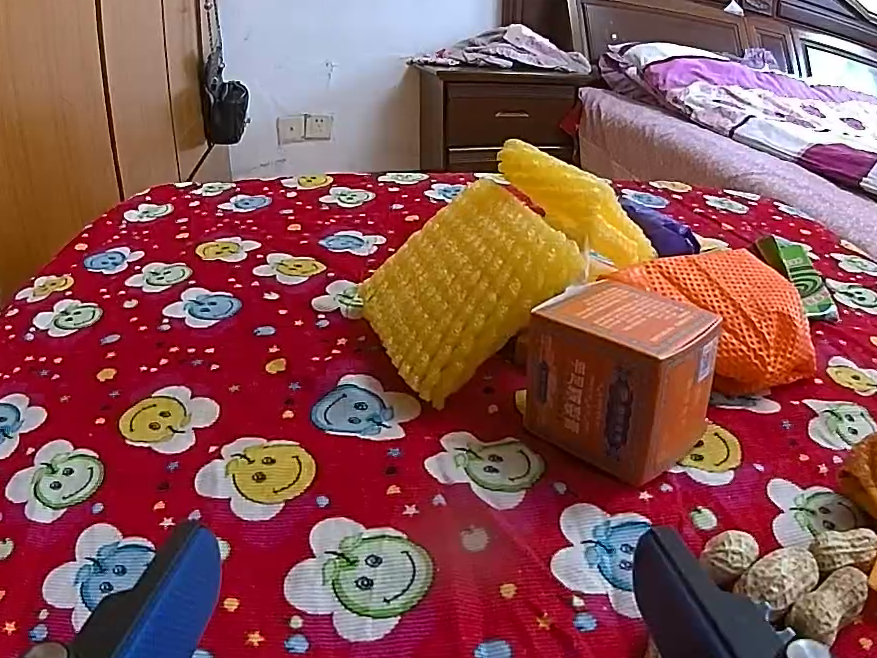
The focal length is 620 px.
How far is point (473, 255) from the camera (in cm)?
21.9
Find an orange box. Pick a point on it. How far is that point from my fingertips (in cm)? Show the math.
Where the fingertips would meet: at (427, 526), depth ≈ 13.1 cm
Orange box: at (616, 361), depth ≈ 16.7 cm
Ahead = object depth − fingertip depth = 16.7 − 13.1 = 3.6 cm
Right of the fingertips ≈ 5.3 cm
Down from the fingertips ≈ -3.6 cm
Straight-line distance = √(ahead² + right² + down²) = √(3.6² + 5.3² + (-3.6)²) = 7.3 cm
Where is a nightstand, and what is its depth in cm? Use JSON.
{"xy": [472, 113], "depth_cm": 161.2}
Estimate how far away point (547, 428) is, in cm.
19.7
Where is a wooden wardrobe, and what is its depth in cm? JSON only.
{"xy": [55, 68], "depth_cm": 50.4}
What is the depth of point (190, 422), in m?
0.208
